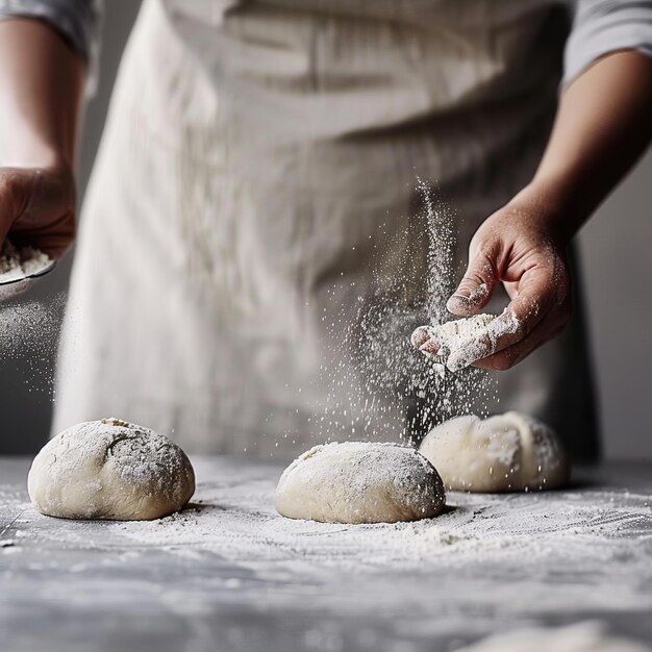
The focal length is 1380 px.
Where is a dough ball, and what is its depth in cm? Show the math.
Location: (359, 483)
Edges: (278, 485), (441, 483)
Size in pixels = sqrt((441 - 278)**2 + (485 - 483)**2) = 163 px
Actual size ~ 10.5 cm
Distance from the camera = focal length * actual size / size in pixels = 1380 * 10.5 / 163 = 88.9 cm
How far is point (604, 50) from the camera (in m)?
1.086
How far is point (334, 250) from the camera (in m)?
1.101
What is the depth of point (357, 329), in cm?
102.4
